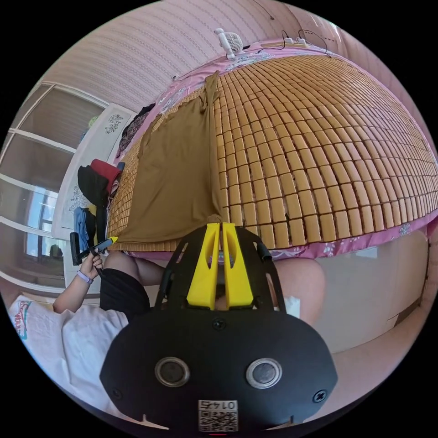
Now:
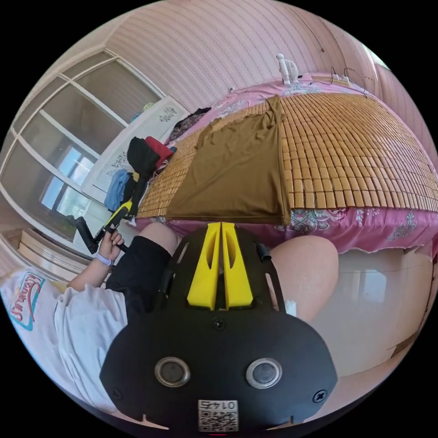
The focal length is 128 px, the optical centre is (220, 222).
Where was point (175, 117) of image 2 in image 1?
[122, 123]
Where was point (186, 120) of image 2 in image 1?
[131, 125]
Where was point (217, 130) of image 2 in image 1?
[155, 130]
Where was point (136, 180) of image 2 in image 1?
[94, 213]
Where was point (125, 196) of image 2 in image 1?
[89, 234]
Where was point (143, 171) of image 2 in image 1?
[97, 201]
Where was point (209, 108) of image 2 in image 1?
[153, 104]
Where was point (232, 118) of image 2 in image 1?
[169, 112]
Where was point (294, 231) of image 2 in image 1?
hidden
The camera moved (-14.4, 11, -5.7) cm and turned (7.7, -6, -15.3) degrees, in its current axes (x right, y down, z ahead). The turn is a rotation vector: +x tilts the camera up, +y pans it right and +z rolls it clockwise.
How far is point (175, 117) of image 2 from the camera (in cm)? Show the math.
Same point in image 1: (122, 123)
Lens distortion: too large to triangulate
Estimated depth ~ 142.6 cm
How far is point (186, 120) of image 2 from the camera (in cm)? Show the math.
Same point in image 1: (131, 125)
Lens distortion: too large to triangulate
Estimated depth ~ 111.4 cm
